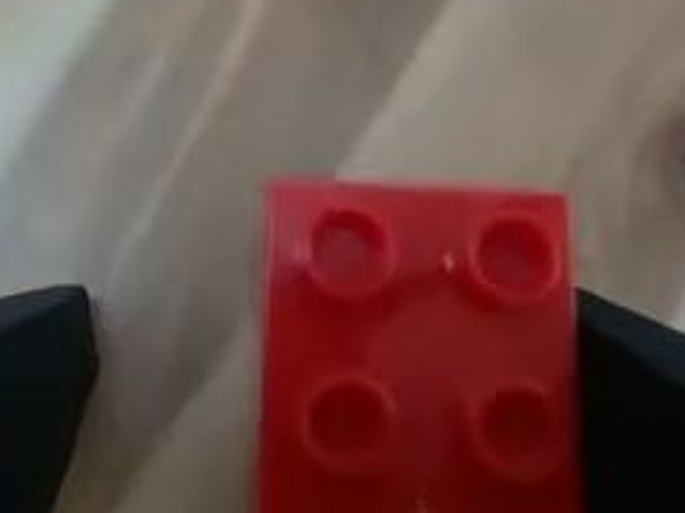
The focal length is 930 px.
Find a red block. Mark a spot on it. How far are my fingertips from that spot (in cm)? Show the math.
Where the fingertips would meet: at (293, 329), depth ≈ 11.0 cm
Red block: at (417, 477), depth ≈ 9.0 cm
Forward = object depth − fingertip depth = 9.0 − 11.0 = -2.0 cm
Right of the fingertips ≈ 1.0 cm
Down from the fingertips ≈ 1.1 cm
Straight-line distance = √(forward² + right² + down²) = √((-2.0)² + 1.0² + 1.1²) = 2.5 cm
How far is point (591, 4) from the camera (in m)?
0.124
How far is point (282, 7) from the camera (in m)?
0.124
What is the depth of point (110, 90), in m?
0.121
